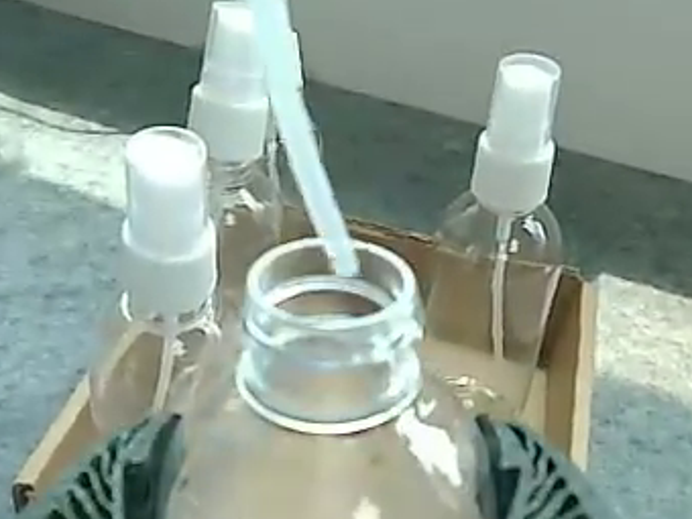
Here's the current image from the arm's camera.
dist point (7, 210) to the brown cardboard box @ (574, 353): 253 mm
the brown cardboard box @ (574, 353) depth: 317 mm
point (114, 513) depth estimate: 102 mm
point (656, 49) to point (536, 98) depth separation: 206 mm
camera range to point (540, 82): 246 mm
